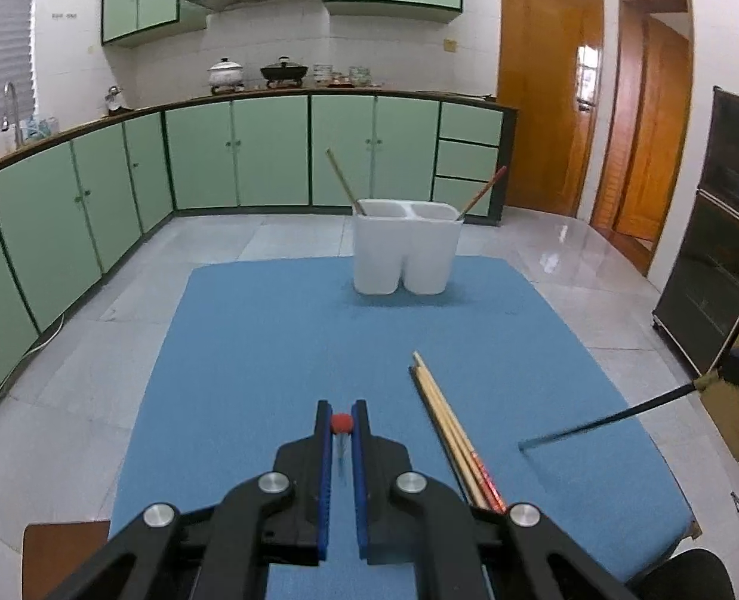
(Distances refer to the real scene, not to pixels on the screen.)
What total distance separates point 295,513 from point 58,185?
66.21 inches

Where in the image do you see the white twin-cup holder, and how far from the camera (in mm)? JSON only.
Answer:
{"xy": [406, 254], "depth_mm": 514}

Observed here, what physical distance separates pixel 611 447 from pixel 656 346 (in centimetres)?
146.0

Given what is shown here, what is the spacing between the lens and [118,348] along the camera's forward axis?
1101mm

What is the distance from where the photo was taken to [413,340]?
0.459 m

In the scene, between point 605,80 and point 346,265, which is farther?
point 605,80

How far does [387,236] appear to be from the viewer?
484mm

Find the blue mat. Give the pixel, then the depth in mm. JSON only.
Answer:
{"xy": [279, 351], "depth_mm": 423}

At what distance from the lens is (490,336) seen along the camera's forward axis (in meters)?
0.476

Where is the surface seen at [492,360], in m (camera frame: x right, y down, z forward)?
(0.153, 0.073, 0.434)

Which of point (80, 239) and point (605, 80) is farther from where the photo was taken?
point (605, 80)

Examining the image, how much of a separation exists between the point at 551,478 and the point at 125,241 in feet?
6.689

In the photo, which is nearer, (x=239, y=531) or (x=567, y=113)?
(x=239, y=531)

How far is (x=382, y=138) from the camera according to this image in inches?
77.52

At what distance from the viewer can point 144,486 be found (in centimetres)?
25.3

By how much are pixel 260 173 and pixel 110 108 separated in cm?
123.6

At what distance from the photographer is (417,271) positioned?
1.738ft

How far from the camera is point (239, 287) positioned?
536 mm

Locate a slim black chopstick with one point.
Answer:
(605, 421)

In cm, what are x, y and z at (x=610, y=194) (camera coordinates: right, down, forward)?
(200.0, -89.1, 246.6)
